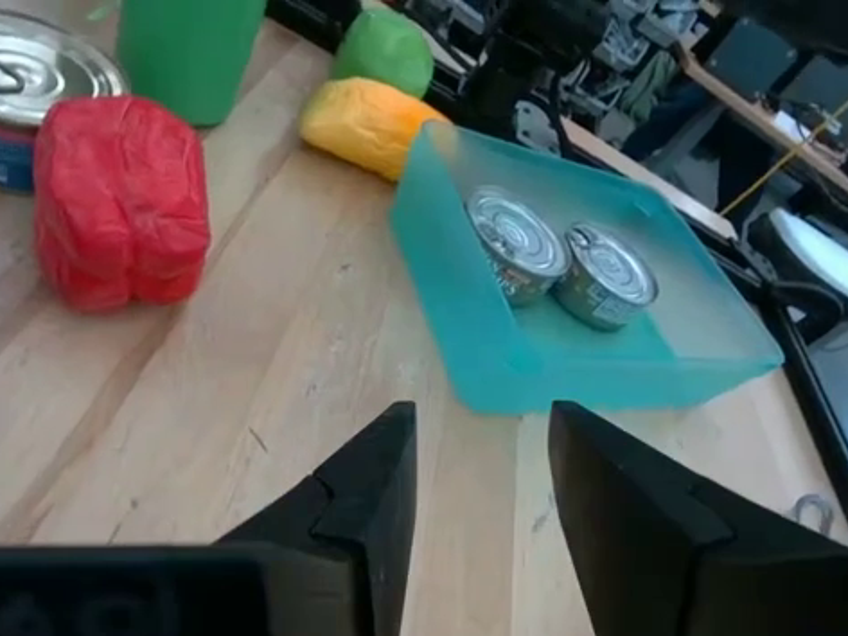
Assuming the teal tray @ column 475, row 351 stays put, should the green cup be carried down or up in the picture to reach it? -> Down.
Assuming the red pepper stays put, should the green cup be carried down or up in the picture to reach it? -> Down.
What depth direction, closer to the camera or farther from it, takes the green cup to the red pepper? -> Closer.
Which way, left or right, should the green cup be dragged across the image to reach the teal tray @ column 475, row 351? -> Right.
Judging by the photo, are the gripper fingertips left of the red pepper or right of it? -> Right.
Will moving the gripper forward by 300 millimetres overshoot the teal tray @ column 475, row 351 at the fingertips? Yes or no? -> Yes.
